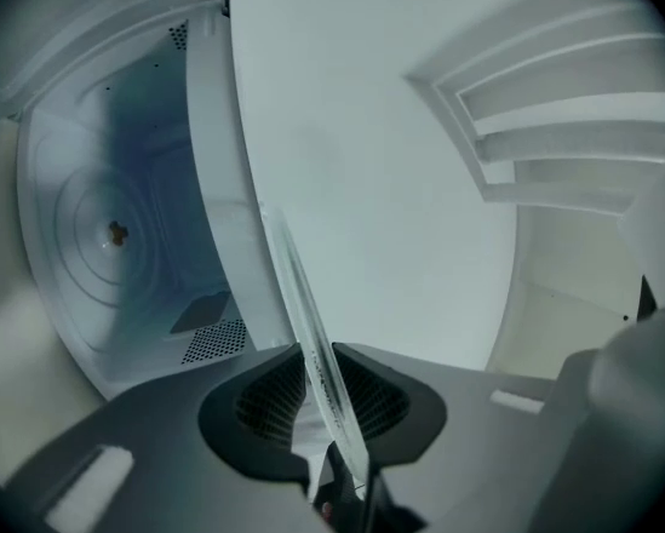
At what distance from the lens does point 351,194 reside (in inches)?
16.75

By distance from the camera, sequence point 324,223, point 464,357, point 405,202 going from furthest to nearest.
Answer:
point 464,357, point 405,202, point 324,223

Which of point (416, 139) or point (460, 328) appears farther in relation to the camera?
point (460, 328)

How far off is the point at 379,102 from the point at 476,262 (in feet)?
2.552

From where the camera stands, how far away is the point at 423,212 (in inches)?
21.72

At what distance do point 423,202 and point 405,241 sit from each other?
0.491 ft

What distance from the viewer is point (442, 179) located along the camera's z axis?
0.569 meters

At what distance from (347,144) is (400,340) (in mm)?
646

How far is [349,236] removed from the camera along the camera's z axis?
442 mm

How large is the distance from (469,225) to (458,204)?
125 millimetres

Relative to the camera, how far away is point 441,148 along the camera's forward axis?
546mm

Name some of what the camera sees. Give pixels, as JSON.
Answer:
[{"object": "hub", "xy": [116, 231]}, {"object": "plate", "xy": [299, 308]}]

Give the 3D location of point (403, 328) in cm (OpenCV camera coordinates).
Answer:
(25.2, 22.1, 61.1)

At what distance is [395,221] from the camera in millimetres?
510

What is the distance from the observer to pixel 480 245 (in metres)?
0.735

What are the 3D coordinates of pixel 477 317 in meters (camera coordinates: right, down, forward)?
(0.798, 0.288, 0.849)

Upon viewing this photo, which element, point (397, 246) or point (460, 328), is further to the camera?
point (460, 328)

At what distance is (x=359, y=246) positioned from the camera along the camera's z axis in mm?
460
